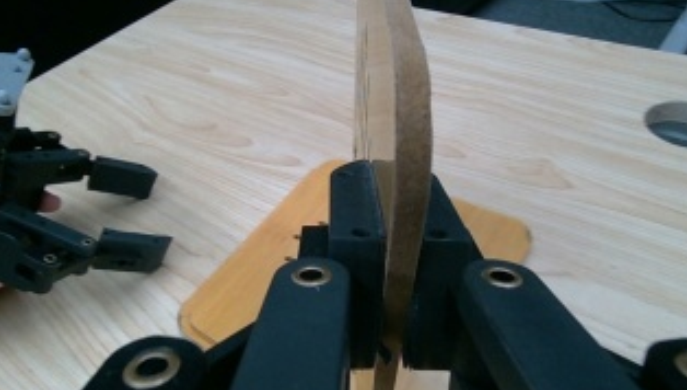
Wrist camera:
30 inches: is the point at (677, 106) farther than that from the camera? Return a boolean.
false
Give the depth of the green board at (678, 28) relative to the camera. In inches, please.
not in the image
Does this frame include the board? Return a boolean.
true
